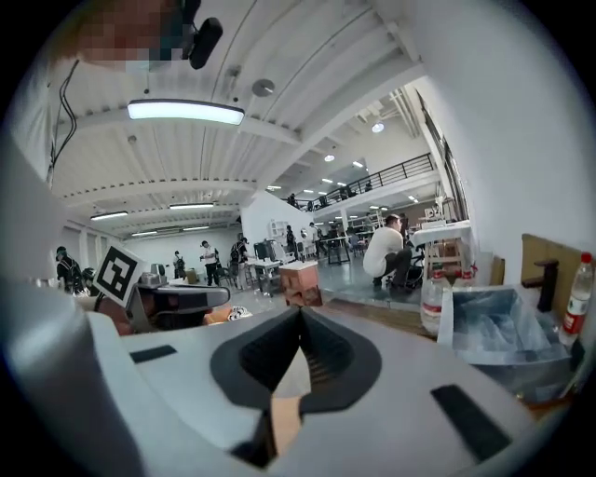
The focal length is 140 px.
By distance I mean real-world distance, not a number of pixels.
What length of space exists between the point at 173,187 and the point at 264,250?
3067 millimetres

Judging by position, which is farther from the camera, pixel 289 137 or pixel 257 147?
pixel 257 147

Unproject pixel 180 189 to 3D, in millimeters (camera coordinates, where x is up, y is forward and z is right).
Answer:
(1121, 2539, -2749)

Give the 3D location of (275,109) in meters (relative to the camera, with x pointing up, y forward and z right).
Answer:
(1.730, 1.476, -0.340)

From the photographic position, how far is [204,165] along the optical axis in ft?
7.411

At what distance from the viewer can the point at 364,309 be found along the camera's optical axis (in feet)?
5.180

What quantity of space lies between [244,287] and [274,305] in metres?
1.925

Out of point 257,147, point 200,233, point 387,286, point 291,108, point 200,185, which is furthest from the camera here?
point 200,233

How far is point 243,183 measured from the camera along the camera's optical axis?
333.0cm

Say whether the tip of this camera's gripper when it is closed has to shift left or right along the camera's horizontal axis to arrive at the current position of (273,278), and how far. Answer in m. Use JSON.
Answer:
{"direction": "left", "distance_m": 0.656}

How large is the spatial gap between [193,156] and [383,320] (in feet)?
12.038

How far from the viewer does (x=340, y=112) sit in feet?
4.606

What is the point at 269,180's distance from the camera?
305.4 cm

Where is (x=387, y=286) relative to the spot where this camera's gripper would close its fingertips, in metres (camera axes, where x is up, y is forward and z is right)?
(-0.661, 1.739, 1.308)

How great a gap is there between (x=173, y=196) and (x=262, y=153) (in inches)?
109.28

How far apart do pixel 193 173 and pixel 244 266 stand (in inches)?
109.82

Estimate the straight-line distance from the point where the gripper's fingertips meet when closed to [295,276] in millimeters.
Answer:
2165

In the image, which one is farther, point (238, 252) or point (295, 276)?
point (238, 252)

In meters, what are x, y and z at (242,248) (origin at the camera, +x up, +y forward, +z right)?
(-0.288, 4.012, -1.730)

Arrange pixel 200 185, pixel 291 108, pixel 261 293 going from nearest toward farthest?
pixel 291 108 → pixel 200 185 → pixel 261 293

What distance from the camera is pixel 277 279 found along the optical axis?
358.4 cm

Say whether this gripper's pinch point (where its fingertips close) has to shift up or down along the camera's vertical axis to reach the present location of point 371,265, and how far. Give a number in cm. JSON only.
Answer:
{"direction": "down", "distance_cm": 32.7}

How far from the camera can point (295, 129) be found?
1941 millimetres

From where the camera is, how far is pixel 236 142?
6.327 ft

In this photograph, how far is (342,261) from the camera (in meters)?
4.164

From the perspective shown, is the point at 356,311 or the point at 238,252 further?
the point at 238,252

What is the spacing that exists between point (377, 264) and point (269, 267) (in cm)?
230.6
